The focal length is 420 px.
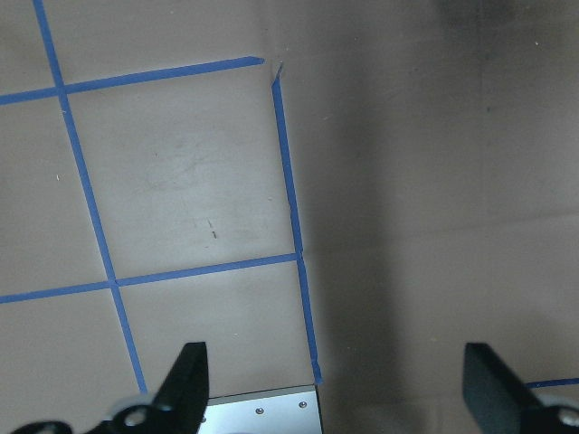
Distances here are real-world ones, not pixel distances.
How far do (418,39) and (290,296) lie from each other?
344 mm

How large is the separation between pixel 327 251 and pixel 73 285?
32.6cm

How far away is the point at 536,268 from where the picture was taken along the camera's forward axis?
1.803 feet

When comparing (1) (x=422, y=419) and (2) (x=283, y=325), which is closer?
(2) (x=283, y=325)

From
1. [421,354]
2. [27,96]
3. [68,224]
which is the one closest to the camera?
[27,96]

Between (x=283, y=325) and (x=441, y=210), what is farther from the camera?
(x=283, y=325)

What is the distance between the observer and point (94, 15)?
45.4cm

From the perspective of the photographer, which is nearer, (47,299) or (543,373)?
(47,299)

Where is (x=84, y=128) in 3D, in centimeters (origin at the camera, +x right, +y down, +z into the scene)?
(-24.0, -10.4, 48.4)

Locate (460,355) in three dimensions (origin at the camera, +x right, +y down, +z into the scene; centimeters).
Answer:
(23.2, 19.0, 57.9)

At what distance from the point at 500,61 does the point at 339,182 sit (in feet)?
0.751

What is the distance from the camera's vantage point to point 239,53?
0.470 metres

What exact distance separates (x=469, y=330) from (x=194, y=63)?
488mm

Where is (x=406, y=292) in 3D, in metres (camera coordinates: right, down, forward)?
(0.151, 0.097, 0.551)

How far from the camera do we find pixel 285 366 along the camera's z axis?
0.574 metres

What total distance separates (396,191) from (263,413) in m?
0.355

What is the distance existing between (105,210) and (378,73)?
0.362 meters

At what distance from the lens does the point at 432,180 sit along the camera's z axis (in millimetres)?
514

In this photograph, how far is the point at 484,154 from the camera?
1.667ft

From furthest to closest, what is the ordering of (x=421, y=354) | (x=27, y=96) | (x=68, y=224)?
(x=421, y=354) > (x=68, y=224) > (x=27, y=96)

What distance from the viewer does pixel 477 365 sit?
13.5 centimetres

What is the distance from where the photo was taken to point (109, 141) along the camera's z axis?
489 millimetres

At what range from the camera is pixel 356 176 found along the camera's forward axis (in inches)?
20.09
